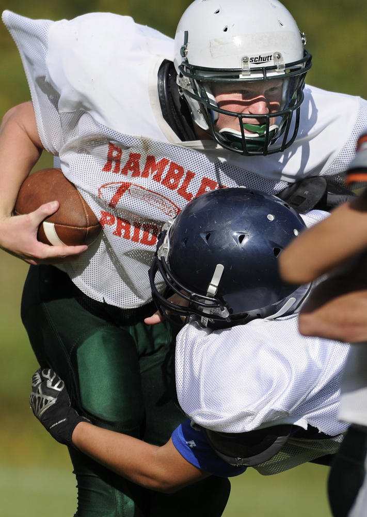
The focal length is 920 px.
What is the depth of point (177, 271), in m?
1.62
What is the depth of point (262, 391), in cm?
148.2
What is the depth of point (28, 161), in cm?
192.2
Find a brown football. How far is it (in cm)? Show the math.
Location: (67, 213)
Endpoints: (27, 178), (90, 243)
Size in pixels = √((90 - 27)² + (243 - 178)²) = 91 px
Physical size ≈ 18.0 cm
Distance = focal length · physical size / size in pixels = 920 · 18.0 / 91 = 182.0 cm
